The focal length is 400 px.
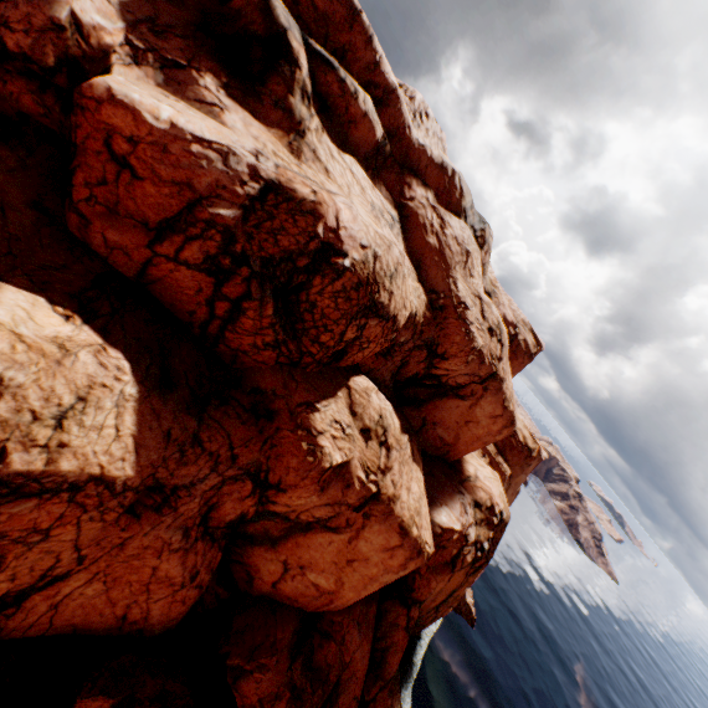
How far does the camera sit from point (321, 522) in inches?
923

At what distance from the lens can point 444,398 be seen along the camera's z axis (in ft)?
111

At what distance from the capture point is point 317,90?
23.7 meters

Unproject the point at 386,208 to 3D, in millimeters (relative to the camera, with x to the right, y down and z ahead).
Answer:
(2316, -10149, 27441)

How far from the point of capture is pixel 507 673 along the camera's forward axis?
49.3 metres

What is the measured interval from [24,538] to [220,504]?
817 cm

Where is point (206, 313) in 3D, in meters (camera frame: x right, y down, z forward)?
(-6.69, -1.86, 18.22)

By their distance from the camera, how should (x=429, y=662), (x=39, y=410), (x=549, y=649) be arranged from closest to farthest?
(x=39, y=410)
(x=429, y=662)
(x=549, y=649)

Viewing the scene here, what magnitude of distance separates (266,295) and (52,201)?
8.98 m

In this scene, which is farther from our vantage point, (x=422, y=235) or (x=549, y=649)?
(x=549, y=649)

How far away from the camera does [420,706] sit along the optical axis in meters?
35.7

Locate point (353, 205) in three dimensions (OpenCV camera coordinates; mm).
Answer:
(-8, -8035, 21391)

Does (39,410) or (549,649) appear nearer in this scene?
(39,410)

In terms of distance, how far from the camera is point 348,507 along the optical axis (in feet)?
72.5

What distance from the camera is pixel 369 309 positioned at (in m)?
20.7

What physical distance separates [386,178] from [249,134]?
1264cm

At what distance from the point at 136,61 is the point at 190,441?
16.8 meters

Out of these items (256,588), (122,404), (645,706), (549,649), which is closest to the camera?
(122,404)

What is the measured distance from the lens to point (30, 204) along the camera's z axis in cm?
1523

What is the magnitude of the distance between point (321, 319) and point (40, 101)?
1404 cm

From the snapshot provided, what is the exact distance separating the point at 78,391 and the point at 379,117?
26200 mm

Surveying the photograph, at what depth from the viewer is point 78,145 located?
613 inches

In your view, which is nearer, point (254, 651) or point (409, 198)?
point (254, 651)
